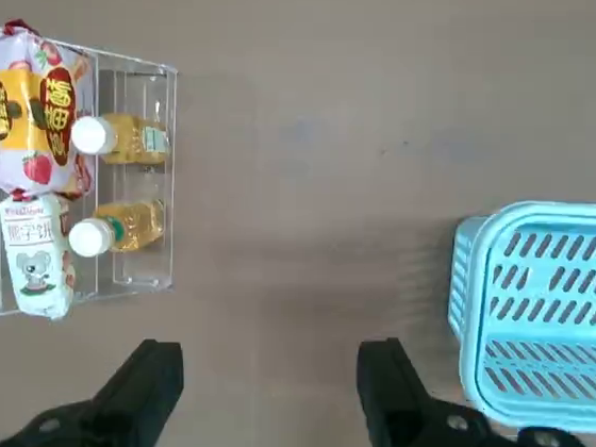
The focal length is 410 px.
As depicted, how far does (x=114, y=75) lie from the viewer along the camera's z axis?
1.900 ft

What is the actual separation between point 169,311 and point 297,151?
1.000 feet

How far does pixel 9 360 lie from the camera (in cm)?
64.3

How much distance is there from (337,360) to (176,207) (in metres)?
0.33

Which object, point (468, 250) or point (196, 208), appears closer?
point (468, 250)

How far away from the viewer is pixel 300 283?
0.60 metres

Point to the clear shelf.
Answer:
(142, 76)

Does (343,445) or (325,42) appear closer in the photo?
(325,42)

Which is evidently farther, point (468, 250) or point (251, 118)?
point (251, 118)

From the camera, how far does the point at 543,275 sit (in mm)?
582

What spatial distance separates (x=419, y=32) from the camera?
1.810 ft

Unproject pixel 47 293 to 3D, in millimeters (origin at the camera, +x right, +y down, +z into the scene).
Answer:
(-279, 78, 456)

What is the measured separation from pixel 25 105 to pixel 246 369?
448 mm

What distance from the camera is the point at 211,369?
0.63 m

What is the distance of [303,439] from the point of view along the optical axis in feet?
2.08

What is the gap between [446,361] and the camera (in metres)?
0.61

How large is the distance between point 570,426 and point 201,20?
2.157 feet

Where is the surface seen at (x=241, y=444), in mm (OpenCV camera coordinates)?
(-89, 344, 641)
